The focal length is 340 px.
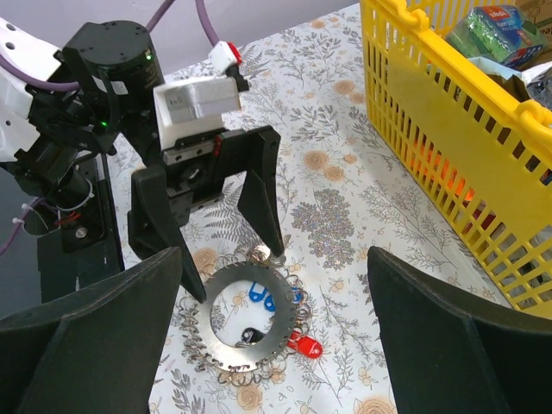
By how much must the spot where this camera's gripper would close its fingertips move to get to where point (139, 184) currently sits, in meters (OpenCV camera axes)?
(-0.094, -0.038, 0.087)

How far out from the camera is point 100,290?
0.306ft

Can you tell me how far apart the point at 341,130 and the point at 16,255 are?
57.2 centimetres

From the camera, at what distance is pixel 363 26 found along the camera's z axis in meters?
0.441

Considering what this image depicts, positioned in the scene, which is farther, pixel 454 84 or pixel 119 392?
pixel 454 84

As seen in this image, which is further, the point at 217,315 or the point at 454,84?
the point at 217,315

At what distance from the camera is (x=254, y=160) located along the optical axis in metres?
0.322

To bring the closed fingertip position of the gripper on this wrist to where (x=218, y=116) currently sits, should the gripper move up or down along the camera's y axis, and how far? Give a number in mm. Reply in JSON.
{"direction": "up", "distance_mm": 95}

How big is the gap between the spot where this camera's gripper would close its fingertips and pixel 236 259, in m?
0.340

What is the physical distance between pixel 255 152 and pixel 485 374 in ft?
0.894

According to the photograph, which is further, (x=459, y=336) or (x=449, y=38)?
(x=449, y=38)

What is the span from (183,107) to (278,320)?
28.5 centimetres

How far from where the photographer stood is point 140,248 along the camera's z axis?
297 mm

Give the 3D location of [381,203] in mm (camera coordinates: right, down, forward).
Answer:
(154, -11, 496)

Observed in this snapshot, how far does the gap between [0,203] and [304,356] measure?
0.599 meters

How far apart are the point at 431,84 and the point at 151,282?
1.146ft

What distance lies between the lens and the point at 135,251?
11.80 inches

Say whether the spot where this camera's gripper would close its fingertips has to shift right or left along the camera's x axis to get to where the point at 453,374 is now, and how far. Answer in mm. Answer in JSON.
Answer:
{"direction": "right", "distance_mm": 42}

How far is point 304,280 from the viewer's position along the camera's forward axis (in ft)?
1.479

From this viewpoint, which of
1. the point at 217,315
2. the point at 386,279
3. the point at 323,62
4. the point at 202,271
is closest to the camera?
the point at 386,279

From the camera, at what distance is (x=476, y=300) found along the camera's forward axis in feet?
0.288

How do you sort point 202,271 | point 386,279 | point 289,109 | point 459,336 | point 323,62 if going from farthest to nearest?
point 323,62, point 289,109, point 202,271, point 386,279, point 459,336

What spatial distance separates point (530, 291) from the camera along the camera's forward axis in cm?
34.3

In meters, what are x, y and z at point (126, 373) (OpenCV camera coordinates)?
(-0.043, 0.046, 0.096)

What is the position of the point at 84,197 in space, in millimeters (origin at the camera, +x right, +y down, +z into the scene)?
(-317, -21, 555)

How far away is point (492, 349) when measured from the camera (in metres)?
0.063

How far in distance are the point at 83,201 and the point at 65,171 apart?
73 millimetres
